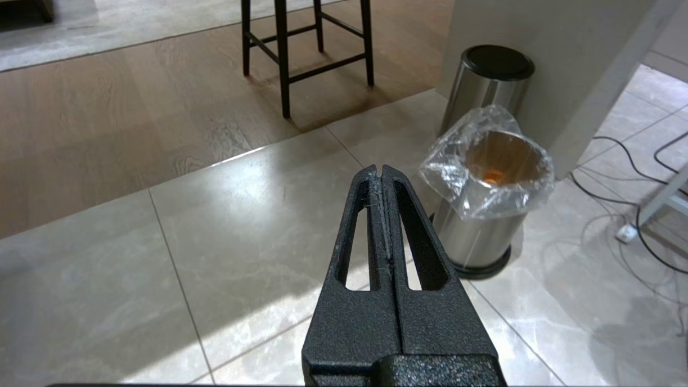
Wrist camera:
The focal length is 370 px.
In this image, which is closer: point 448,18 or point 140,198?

Point 140,198

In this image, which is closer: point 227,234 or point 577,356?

Point 577,356

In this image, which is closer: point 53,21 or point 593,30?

Point 593,30

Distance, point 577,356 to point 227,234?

90.8 cm

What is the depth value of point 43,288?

90.4 cm

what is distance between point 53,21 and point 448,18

217.5 cm

